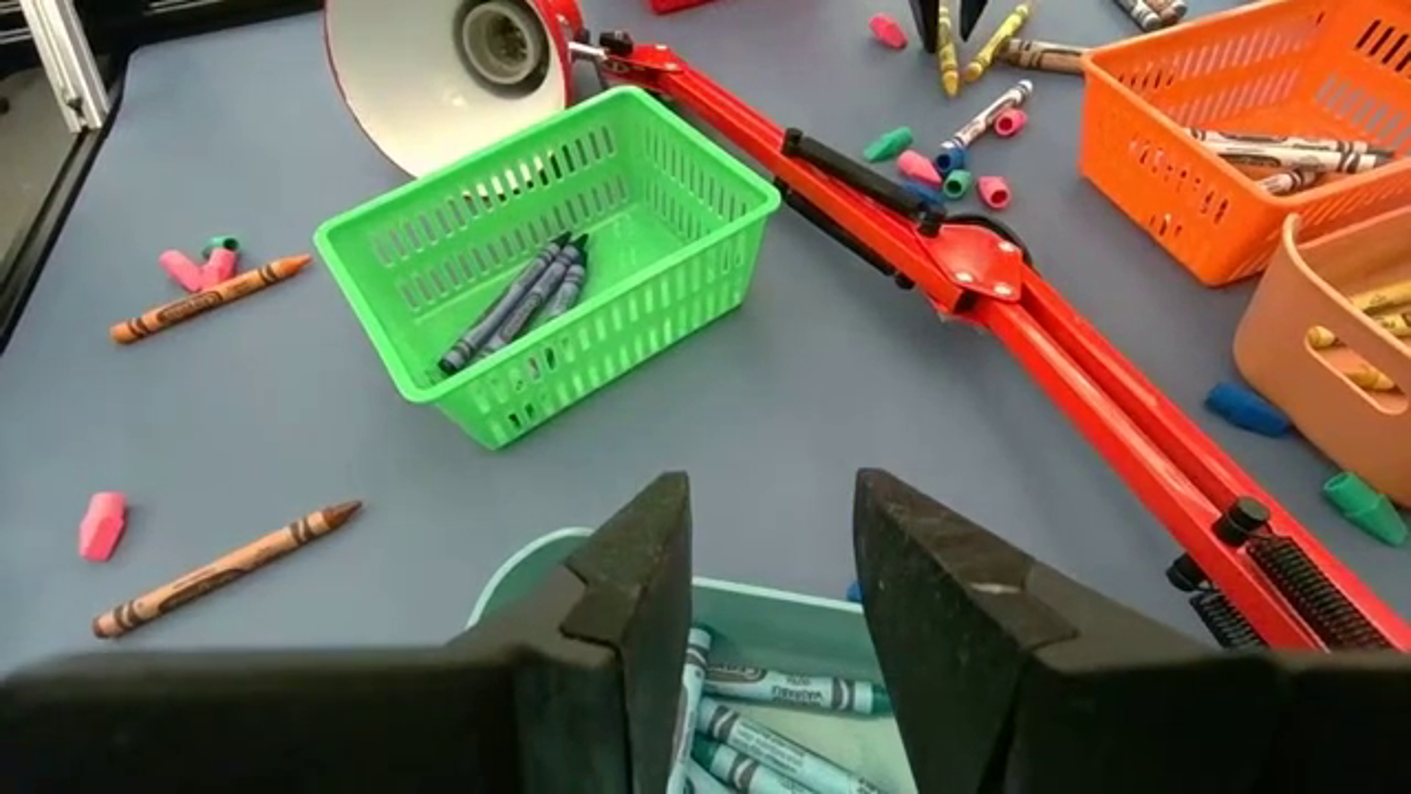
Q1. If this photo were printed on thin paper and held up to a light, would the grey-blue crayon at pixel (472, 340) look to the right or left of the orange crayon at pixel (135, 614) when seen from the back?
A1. Left

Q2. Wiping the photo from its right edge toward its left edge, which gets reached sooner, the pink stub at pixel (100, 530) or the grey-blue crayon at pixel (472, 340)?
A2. The grey-blue crayon

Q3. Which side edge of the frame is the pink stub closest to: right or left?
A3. Left

